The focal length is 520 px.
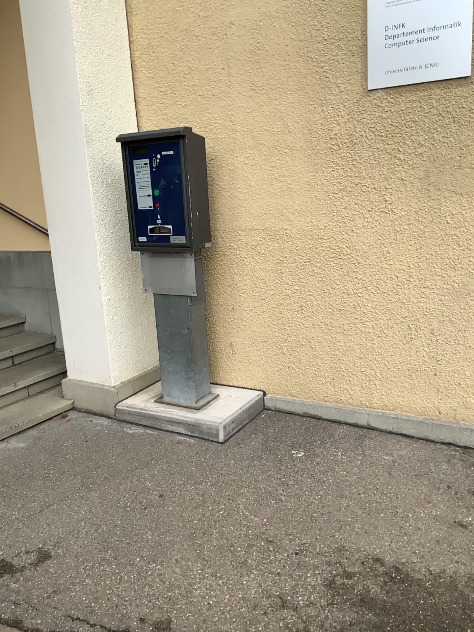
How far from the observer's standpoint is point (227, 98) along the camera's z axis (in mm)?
3164

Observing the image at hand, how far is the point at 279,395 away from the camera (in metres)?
3.44

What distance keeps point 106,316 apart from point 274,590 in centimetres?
198

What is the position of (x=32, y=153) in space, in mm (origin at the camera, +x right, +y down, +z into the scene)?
(-1609, -1231, 4141)

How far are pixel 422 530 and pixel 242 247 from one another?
1.89m

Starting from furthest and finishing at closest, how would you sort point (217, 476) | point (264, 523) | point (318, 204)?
point (318, 204) → point (217, 476) → point (264, 523)

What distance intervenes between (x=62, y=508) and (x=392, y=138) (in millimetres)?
2500

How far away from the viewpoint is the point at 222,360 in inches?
142

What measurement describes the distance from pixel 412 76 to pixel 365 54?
10.9 inches

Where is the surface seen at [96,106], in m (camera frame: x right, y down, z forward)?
(-0.84, -1.22, 3.15)

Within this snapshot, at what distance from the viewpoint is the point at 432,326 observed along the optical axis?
2873 millimetres

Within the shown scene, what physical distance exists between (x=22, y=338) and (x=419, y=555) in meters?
3.37

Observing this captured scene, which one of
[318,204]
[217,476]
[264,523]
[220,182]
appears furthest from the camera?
[220,182]

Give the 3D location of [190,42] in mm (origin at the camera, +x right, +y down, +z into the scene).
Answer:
(-279, -1624, 3191)

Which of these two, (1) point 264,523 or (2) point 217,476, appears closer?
(1) point 264,523

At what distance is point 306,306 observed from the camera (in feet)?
10.5

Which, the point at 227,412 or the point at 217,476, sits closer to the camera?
the point at 217,476

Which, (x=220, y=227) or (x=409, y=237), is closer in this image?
(x=409, y=237)

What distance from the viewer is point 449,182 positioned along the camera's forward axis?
2.67 m

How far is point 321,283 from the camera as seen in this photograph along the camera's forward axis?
3.14 meters

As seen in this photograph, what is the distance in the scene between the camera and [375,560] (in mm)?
2094

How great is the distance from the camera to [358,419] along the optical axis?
125 inches

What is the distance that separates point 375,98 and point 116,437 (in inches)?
95.3
